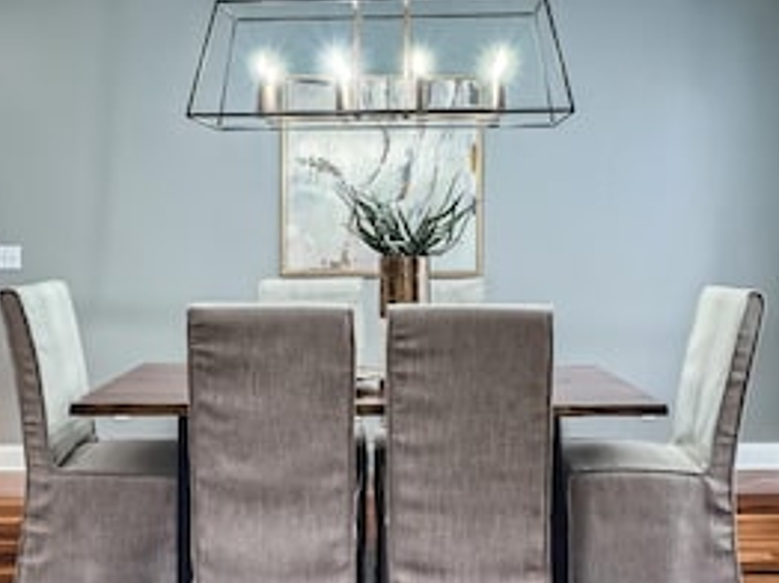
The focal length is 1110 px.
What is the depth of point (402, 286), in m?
3.461
